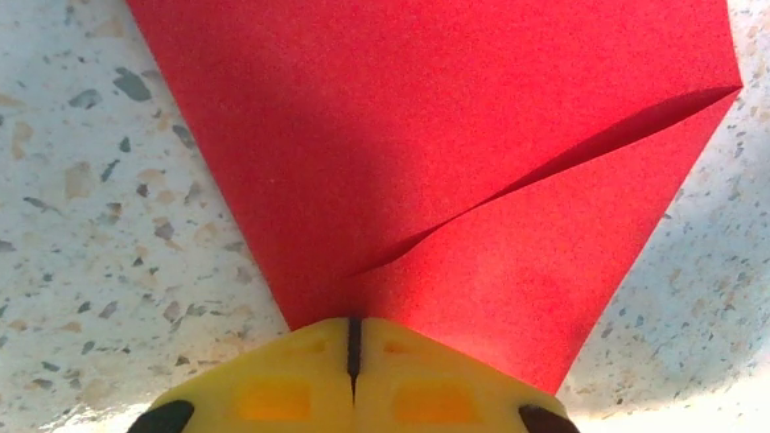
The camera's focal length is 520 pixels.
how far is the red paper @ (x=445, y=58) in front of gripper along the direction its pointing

10 mm

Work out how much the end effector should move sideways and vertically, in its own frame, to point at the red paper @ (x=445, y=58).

14 mm right, 51 mm up

